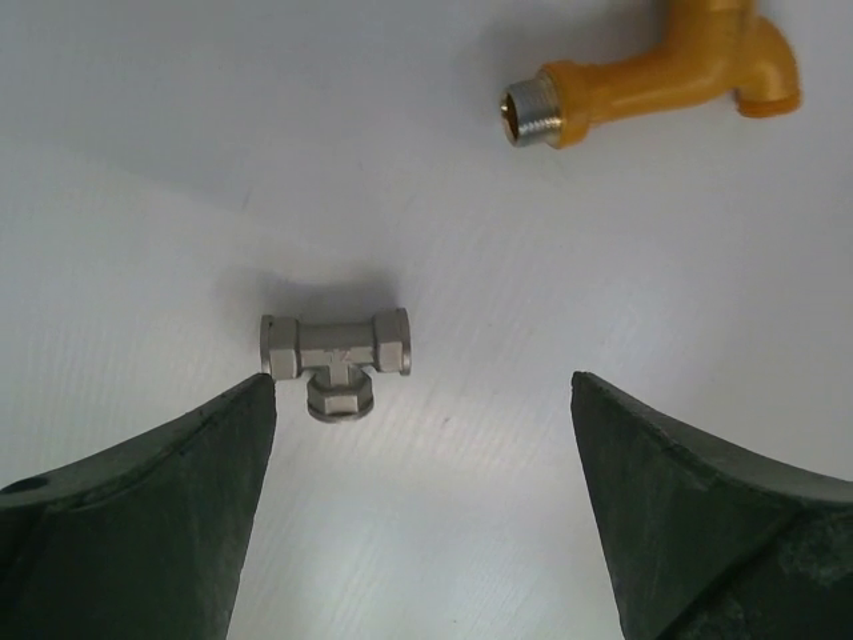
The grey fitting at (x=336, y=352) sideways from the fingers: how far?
Left: 3.2 cm.

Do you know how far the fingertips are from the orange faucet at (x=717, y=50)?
Around 14.4 cm.

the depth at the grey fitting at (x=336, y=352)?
Around 18.9 cm.

